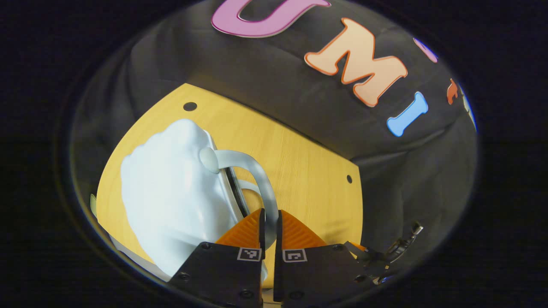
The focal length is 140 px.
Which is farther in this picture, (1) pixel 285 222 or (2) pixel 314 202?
(2) pixel 314 202

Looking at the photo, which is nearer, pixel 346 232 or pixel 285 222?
pixel 285 222

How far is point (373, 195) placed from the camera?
21.52 inches

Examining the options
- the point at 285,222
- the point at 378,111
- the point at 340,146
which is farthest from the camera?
the point at 340,146

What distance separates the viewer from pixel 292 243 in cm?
7.6

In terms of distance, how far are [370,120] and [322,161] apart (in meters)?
0.28

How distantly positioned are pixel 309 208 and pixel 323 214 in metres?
0.07

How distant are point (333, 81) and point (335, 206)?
0.51 meters

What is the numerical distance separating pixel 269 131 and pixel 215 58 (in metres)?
0.36

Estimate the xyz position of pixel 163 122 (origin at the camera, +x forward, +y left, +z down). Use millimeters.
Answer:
(307, 339, -118)

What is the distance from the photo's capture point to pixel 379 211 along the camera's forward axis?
0.51 metres

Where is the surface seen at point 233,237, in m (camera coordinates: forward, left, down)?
(0.079, 0.029, 0.066)

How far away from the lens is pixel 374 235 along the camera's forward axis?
41.6 centimetres

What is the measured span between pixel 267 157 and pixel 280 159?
0.05 metres

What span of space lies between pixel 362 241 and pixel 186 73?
1.12 metres

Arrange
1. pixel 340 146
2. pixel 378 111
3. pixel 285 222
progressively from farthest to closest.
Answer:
pixel 340 146, pixel 378 111, pixel 285 222

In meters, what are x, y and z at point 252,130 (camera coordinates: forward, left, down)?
(0.465, 0.075, -0.104)

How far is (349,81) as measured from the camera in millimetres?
314

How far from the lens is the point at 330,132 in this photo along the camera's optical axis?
1.598ft

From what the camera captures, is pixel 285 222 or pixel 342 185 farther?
pixel 342 185

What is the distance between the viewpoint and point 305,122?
0.50 metres

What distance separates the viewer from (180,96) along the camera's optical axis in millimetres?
377

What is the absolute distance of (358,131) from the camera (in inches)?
16.83
